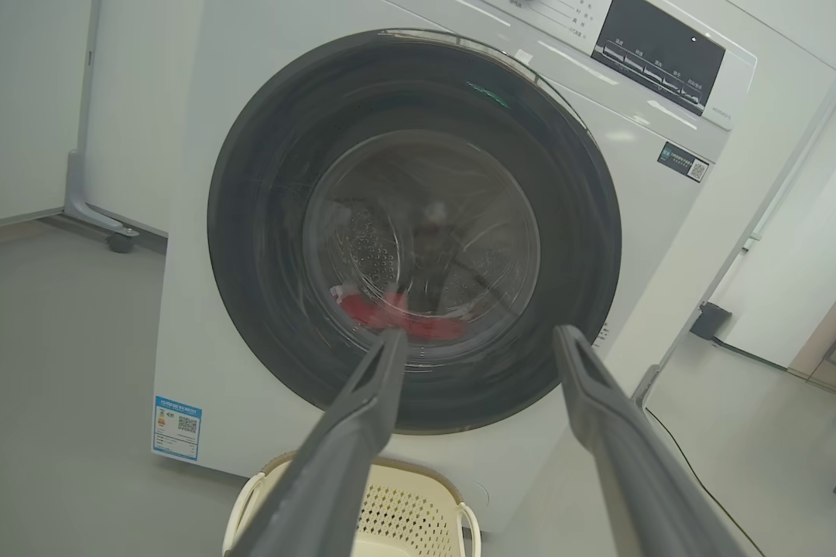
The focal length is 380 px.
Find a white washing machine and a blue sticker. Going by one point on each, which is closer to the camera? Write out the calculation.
White washing machine: pixel (450, 155), depth ~ 43.0 cm
Blue sticker: pixel (175, 416), depth ~ 49.1 cm
Compare the depths: 43.0 < 49.1
Closer to the camera: white washing machine
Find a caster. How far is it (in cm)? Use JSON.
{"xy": [120, 242], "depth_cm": 85.3}
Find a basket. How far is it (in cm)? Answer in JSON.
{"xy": [412, 511], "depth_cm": 52.9}
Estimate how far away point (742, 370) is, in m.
2.291
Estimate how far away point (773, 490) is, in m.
1.218
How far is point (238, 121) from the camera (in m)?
0.356
